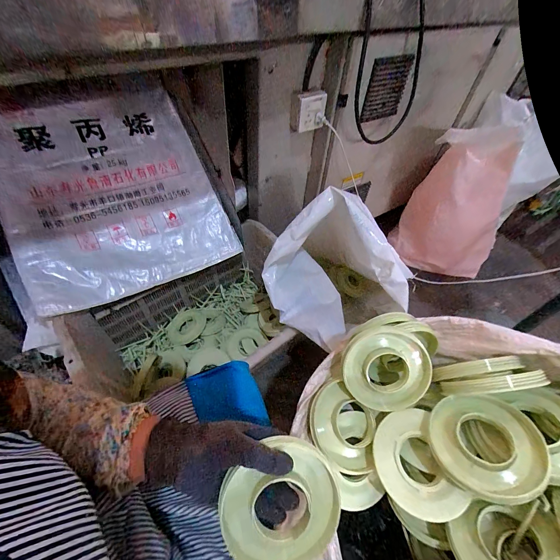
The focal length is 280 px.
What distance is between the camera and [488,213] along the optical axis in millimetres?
905

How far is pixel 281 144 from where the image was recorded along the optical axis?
0.832m

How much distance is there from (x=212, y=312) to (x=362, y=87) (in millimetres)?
816

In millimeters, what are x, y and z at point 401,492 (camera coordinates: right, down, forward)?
(166, 290, 383)

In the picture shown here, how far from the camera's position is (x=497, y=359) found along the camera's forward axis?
0.401m

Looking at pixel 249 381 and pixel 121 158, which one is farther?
pixel 121 158

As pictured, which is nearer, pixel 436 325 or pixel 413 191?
pixel 436 325

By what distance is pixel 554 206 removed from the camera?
126.6 cm

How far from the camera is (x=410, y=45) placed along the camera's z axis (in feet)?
2.474

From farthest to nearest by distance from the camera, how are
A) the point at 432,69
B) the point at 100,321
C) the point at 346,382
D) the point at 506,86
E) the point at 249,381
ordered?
the point at 506,86 → the point at 432,69 → the point at 100,321 → the point at 249,381 → the point at 346,382

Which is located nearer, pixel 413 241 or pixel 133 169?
pixel 133 169

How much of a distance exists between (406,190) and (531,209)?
678mm

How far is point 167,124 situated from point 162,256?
39.0 cm

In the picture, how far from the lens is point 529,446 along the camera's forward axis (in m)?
0.358

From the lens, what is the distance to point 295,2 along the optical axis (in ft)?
1.533

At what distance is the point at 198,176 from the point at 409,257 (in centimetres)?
91.1

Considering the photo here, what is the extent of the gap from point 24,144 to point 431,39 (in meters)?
1.158

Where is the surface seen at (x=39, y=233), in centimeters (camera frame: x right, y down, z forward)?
(-63.8, -12.3, 74.4)

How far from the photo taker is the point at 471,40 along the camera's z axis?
86.0 centimetres

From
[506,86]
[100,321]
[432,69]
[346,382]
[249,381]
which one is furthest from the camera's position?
[506,86]

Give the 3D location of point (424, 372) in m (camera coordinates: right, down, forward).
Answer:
(0.221, 0.141, 0.428)

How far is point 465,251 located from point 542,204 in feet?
1.865

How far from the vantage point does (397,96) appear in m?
0.780
